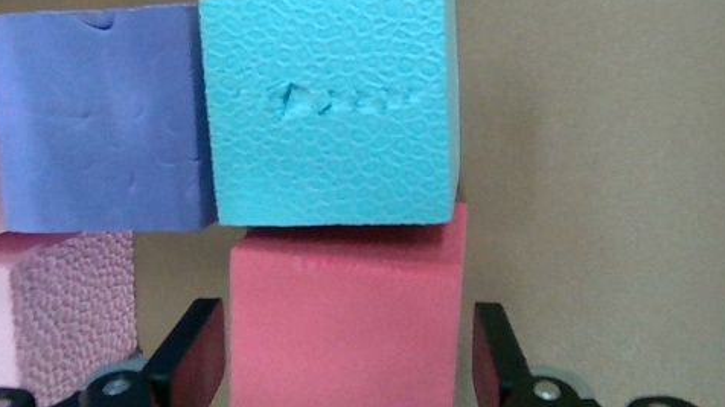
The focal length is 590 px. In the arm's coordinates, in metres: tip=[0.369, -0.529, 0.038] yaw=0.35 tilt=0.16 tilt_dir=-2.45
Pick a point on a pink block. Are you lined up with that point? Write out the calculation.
Pink block: at (344, 313)
Spot straight below the gripper: (348, 345)
Offset right in the image: about 0.004 m
Offset up in the image: about 0.020 m
Image right, in the arm's axes = (cos(yaw), sin(yaw)) = (cos(0.35), sin(0.35)) = (0.939, 0.343)
Image up, in the arm's axes = (-sin(yaw), cos(yaw)) = (-0.343, 0.939)
Move = offset right * image right + offset up * image up = 0.004 * (0.939, 0.343) + 0.020 * (-0.343, 0.939) = (-0.003, 0.020) m
Target = tip + move = (0.369, -0.529) + (-0.003, 0.020) = (0.366, -0.509) m
Distance to move = sqrt((-0.003)^2 + 0.020^2) = 0.02022 m
Lined up (within 0.02 m)? 0.02022 >= 0.02, so no
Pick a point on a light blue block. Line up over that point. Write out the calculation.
Light blue block: at (331, 81)
Spot straight below the gripper: (348, 345)
Offset right in the image: about 0.002 m
Offset up in the image: about 0.075 m
Image right, in the arm's axes = (cos(yaw), sin(yaw)) = (cos(0.35), sin(0.35)) = (0.939, 0.343)
Image up, in the arm's axes = (-sin(yaw), cos(yaw)) = (-0.343, 0.939)
Move = offset right * image right + offset up * image up = 0.002 * (0.939, 0.343) + 0.075 * (-0.343, 0.939) = (-0.024, 0.071) m
Target = tip + move = (0.369, -0.529) + (-0.024, 0.071) = (0.345, -0.458) m
Distance to move = sqrt((-0.024)^2 + 0.071^2) = 0.075 m
Lined up before the move (within 0.02 m)? 0.075 >= 0.02, so no
